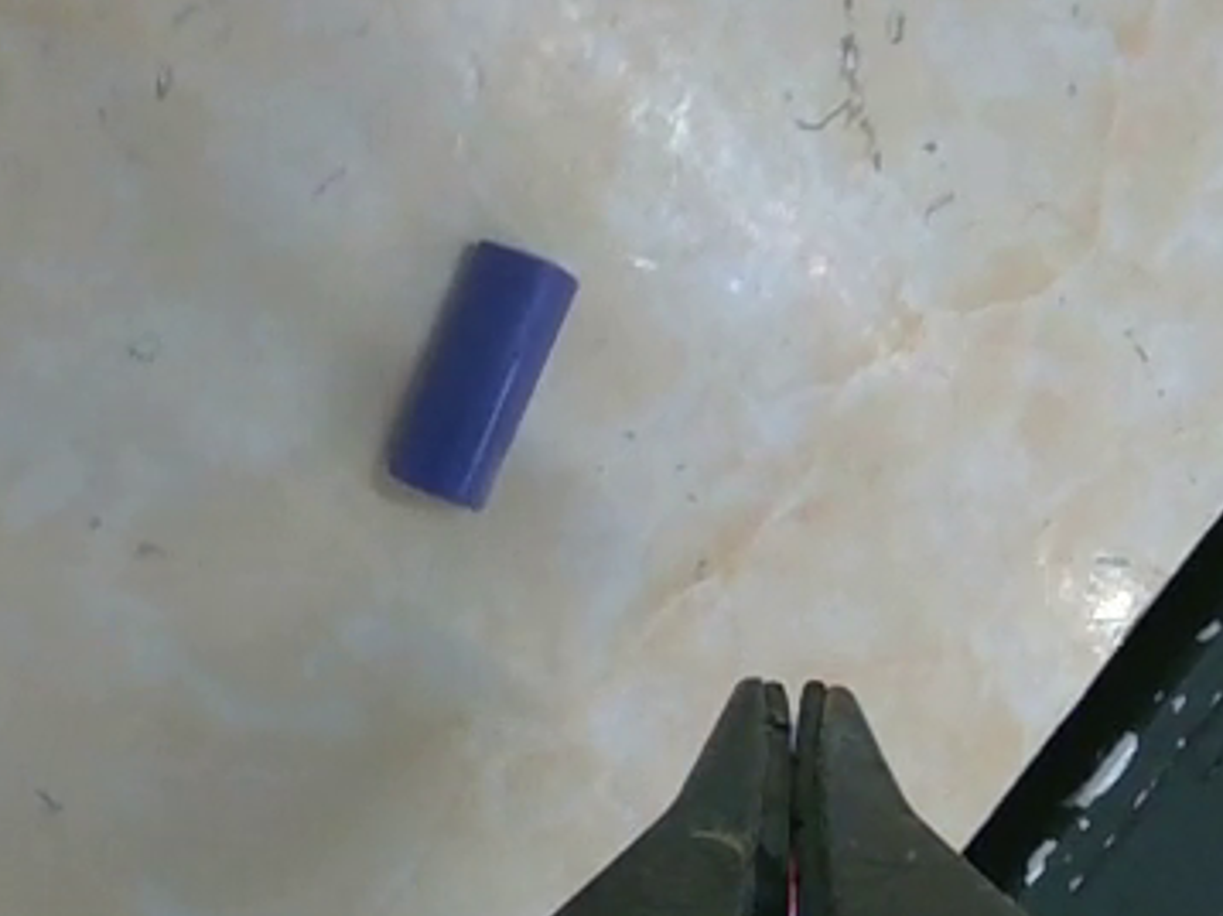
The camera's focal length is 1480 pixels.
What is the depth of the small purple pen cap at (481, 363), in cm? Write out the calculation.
Real size: about 3.1 cm
Edge pixels: (426, 494), (528, 255)
Apparent size = sqrt((528 - 426)^2 + (494 - 255)^2) = 260 px
Depth = focal length * real size / apparent size = 1480 * 3.1 / 260 = 17.6 cm
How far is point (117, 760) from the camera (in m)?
0.168
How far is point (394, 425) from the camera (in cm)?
17.6
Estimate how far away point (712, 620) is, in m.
0.199
